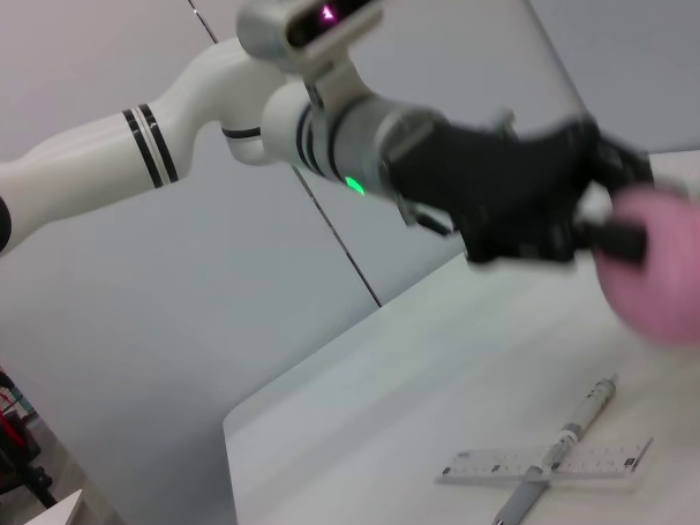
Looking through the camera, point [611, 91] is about 83.5 cm away.
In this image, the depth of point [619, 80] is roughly 81.0 cm.
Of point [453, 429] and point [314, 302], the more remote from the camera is point [314, 302].
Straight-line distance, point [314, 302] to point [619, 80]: 44.6 cm.
